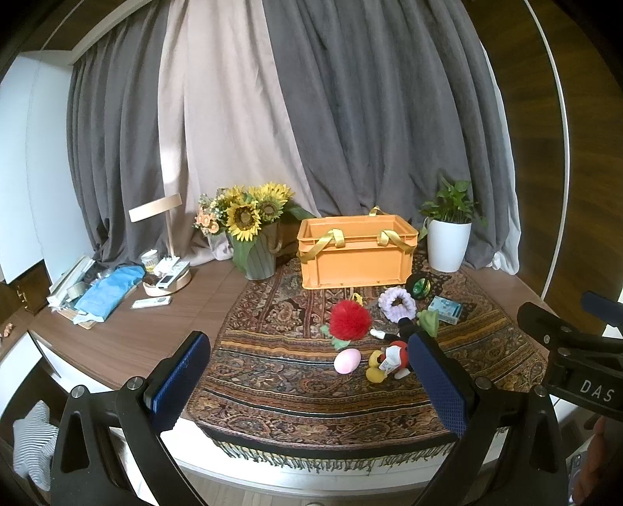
If a detector's box for the lamp landed squarely on the sunflower vase, is the box displaced to the left or right of where it belongs?
Options: left | right
right
If the camera swivels sideways, in which direction, left or right, does the lamp get centred before it is lost?
Options: right | left
left
To help someone find the sunflower vase, should I tell them to look right of the red pompom in the image?
Options: yes | no
no
In a depth image where larger numbers mean farther from the camera, which would have the smaller value, the pink egg at (346, 361) or the lamp?
Options: the pink egg | the lamp
the pink egg
If the pink egg at (346, 361) were perfectly sharp in this shot, would any blur on the sunflower vase come from it being behind the focus or in front of the focus?
Options: behind the focus | in front of the focus
behind the focus
To fill a windowsill from end to end, which would you need a smaller number of, the pink egg at (346, 361) or the red pompom?
Options: the red pompom | the pink egg
the red pompom
